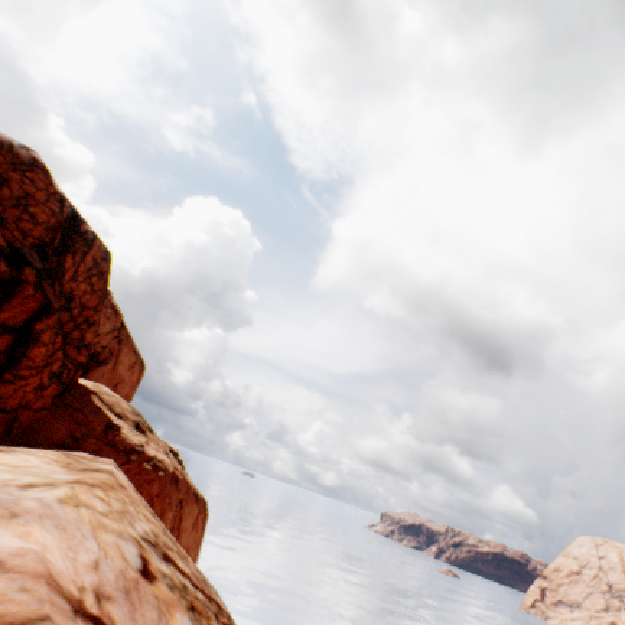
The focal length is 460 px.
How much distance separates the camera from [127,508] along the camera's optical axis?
758 cm

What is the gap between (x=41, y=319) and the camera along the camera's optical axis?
13.5 m

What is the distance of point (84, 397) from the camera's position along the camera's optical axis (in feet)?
62.1

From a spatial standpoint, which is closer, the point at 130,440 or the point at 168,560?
the point at 168,560

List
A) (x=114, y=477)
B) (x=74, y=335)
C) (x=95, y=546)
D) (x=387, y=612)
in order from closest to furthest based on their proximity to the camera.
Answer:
(x=95, y=546) < (x=114, y=477) < (x=74, y=335) < (x=387, y=612)

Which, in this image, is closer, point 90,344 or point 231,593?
point 90,344

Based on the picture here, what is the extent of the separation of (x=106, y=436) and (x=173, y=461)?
7.81 meters

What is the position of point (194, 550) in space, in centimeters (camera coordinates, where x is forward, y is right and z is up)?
(2646, -687, -1412)

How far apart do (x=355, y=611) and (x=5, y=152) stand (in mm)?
75139

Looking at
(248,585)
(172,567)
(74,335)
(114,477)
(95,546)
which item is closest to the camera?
(95,546)

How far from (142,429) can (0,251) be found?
12.5 m

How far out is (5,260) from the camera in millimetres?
12410

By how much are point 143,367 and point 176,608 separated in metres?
36.8

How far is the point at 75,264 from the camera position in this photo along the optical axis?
55.1 feet

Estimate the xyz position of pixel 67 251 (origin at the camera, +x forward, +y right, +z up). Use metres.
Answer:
(16.29, -8.11, 1.88)

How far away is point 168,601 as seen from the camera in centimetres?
610

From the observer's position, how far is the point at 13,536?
484 cm

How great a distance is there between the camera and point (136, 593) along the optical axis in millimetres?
5654

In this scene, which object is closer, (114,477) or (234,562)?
(114,477)

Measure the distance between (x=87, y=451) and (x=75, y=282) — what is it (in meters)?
5.98

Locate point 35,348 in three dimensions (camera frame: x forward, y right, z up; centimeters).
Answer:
(1375, -785, -114)

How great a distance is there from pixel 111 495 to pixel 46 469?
105 cm

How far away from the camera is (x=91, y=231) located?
17157mm
